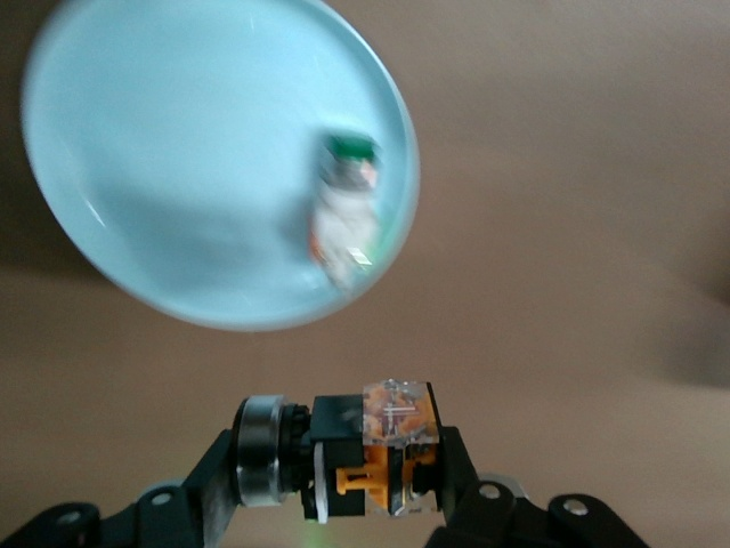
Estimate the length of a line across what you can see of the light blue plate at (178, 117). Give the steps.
Actual size ≈ 18.6 cm
Edge pixels: (32, 164), (416, 164)
Apparent size = 416 - 32 = 384 px
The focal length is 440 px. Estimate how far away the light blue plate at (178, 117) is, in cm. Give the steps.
Distance = focal length · actual size / apparent size = 440 · 18.6 / 384 = 21.3 cm
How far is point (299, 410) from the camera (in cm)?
14.8
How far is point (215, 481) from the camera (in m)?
0.127
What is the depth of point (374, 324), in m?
0.312
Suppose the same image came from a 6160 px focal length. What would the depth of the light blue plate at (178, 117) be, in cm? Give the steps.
Distance = focal length · actual size / apparent size = 6160 · 18.6 / 384 = 298.4 cm
